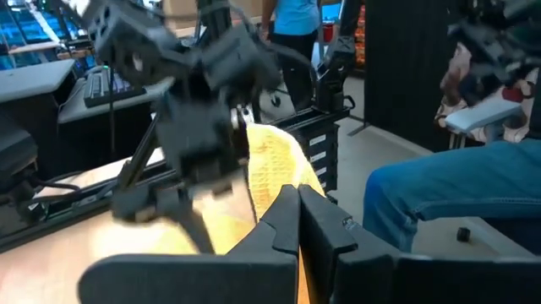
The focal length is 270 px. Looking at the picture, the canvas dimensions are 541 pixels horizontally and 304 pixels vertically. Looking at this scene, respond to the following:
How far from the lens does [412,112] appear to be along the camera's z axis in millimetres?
1895

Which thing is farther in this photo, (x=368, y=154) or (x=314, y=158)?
(x=368, y=154)

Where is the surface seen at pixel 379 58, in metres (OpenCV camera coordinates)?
(0.775, -0.701, 1.986)

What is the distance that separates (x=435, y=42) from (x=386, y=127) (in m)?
0.731

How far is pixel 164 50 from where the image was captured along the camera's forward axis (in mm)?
260

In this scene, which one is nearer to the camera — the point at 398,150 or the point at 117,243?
the point at 117,243

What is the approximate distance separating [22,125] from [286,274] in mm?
876

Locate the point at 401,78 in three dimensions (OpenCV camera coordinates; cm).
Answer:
(88.6, -52.4, 188.0)

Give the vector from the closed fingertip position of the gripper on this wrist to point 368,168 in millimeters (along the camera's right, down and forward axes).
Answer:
(635, 73, 1724)

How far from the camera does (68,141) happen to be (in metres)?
0.701

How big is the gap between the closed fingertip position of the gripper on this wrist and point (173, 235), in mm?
310

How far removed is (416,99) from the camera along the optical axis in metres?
1.836

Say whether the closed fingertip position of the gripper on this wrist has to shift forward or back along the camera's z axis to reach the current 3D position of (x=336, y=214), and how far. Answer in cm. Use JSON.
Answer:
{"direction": "back", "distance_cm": 3.1}

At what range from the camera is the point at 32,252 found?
0.371 m

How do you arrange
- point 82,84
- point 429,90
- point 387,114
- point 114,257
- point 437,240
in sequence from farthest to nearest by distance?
point 387,114
point 429,90
point 437,240
point 82,84
point 114,257

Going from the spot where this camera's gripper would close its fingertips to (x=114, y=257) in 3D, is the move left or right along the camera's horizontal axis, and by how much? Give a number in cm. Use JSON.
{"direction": "left", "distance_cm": 3.1}

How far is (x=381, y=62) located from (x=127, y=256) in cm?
221.1

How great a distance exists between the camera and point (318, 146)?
611mm

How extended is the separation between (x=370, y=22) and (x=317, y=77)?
5.429 feet

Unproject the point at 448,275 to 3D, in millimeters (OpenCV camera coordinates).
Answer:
(23, 16, 35)

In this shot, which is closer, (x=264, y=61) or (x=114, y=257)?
(x=114, y=257)

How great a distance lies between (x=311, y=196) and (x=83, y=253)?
391 millimetres

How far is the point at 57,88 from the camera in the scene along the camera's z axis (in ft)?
2.275

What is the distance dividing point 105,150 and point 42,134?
0.142 meters

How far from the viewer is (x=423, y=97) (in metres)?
1.779

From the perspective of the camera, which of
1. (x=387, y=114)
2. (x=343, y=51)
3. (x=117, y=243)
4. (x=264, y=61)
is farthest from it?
(x=387, y=114)

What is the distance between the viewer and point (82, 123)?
0.696 m
